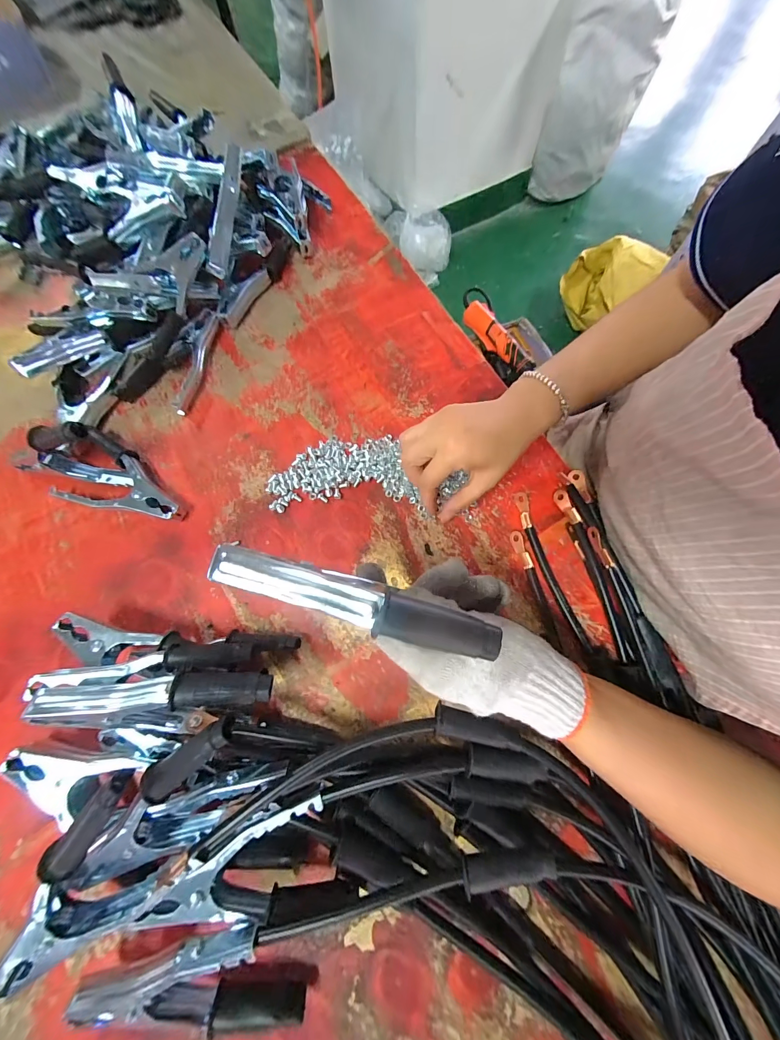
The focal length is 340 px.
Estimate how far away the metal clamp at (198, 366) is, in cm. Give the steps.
Edge pixels: (210, 311), (178, 415)
Physical size ≈ 12.8 cm
Apparent size = sqrt((210 - 178)^2 + (415 - 311)^2) = 109 px
Depth = focal length * physical size / apparent size = 340 * 12.8 / 109 = 39.9 cm
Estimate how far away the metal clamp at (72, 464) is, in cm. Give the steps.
Edge pixels: (16, 462), (183, 518)
Physical size ≈ 18.4 cm
Apparent size = sqrt((183 - 16)^2 + (518 - 462)^2) = 176 px
Depth = focal length * physical size / apparent size = 340 * 18.4 / 176 = 35.5 cm
